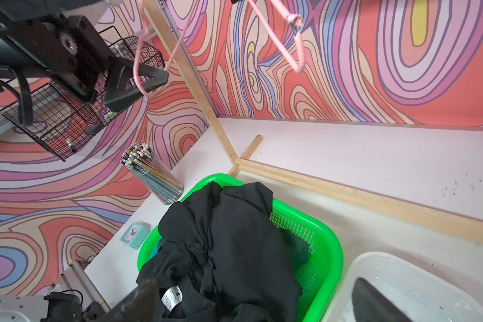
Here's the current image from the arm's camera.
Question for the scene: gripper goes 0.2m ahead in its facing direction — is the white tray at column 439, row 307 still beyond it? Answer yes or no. no
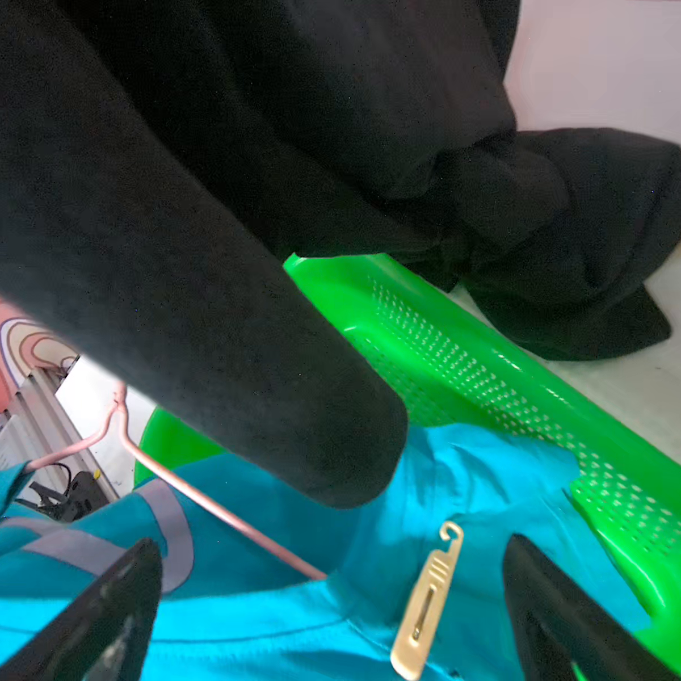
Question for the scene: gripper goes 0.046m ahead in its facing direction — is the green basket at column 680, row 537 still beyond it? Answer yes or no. yes
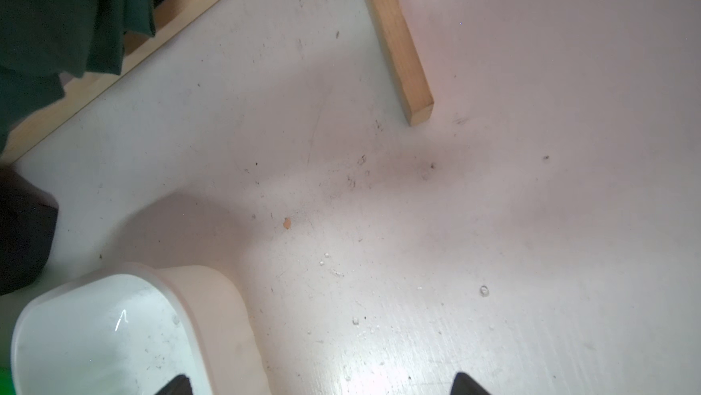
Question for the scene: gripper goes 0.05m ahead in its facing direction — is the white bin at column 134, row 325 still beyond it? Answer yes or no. yes
